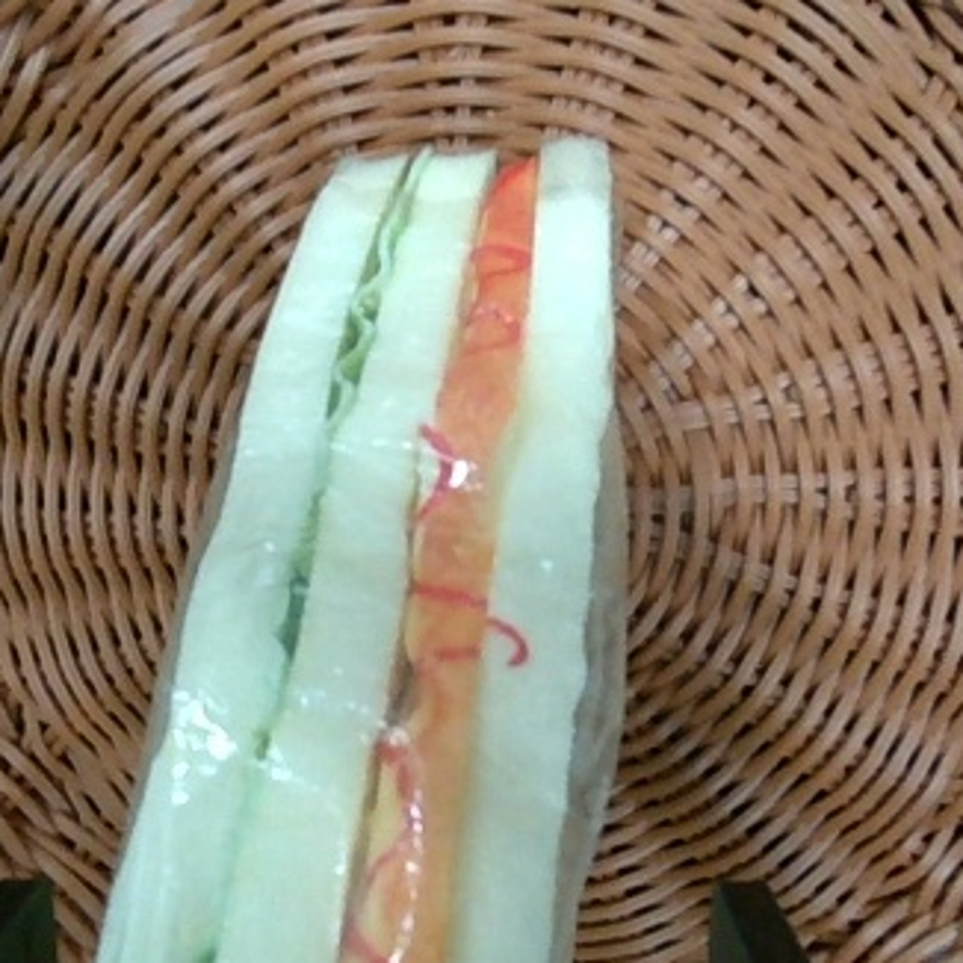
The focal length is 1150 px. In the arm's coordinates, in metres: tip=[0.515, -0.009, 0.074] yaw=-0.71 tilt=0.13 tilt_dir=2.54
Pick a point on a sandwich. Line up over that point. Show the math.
Sandwich: at (385, 695)
Where the gripper would land: (392, 902)
Gap right in the picture ≈ 0.005 m
Gap up in the picture ≈ 0.039 m
Picture right, in the arm's axes = (cos(yaw), sin(yaw)) = (cos(-0.71), sin(-0.71)) = (0.758, -0.652)
Picture up, in the arm's axes = (-sin(yaw), cos(yaw)) = (0.652, 0.758)
Move = gap right × picture right + gap up × picture up = 0.005 × (0.758, -0.652) + 0.039 × (0.652, 0.758) = (0.029, 0.026) m
Target = tip + move = (0.515, -0.009) + (0.029, 0.026) = (0.544, 0.017) m
Length of the move = √(0.029² + 0.026²) = 0.039 m
Lined up before moving (within 0.02 m)? 0.039 ≥ 0.02, so no
